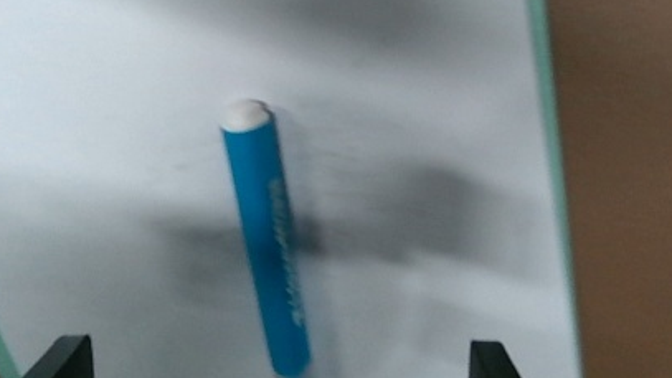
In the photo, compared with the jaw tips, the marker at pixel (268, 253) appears higher.
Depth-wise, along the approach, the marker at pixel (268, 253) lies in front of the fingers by 1.9 in.
